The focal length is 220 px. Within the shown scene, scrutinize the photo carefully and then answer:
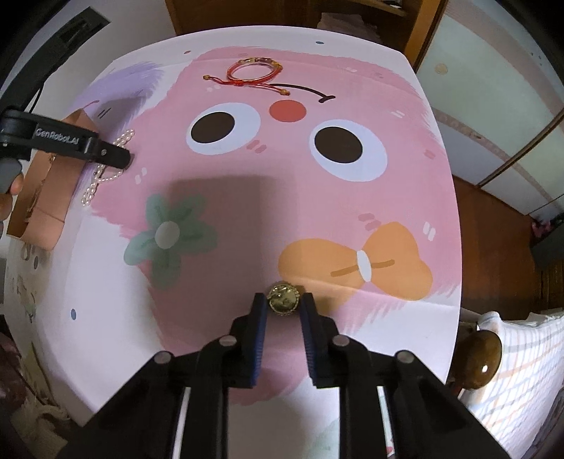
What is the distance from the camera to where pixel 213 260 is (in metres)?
0.136

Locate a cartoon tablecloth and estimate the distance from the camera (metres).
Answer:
(405,198), 0.149 metres

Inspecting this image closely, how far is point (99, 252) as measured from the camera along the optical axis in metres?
0.137

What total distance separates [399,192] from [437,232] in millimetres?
46

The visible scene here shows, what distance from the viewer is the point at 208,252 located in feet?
0.451

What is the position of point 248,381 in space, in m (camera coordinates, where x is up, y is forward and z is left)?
(-0.047, 0.062, 0.012)

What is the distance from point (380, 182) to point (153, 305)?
0.629ft

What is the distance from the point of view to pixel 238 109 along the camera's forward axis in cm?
17.2

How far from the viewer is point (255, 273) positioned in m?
0.134

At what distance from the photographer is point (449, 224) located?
5.65 inches

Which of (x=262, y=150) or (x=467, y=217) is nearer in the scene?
(x=262, y=150)

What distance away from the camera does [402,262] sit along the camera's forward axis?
0.445ft

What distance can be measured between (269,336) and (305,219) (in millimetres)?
79

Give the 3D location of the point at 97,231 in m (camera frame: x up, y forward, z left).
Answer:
(0.011, 0.141, 0.168)

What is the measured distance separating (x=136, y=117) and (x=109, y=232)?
144 mm

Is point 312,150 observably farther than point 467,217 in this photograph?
No

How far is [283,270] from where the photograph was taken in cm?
13.4

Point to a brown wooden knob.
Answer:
[481, 359]

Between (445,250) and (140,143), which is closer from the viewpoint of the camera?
(445,250)
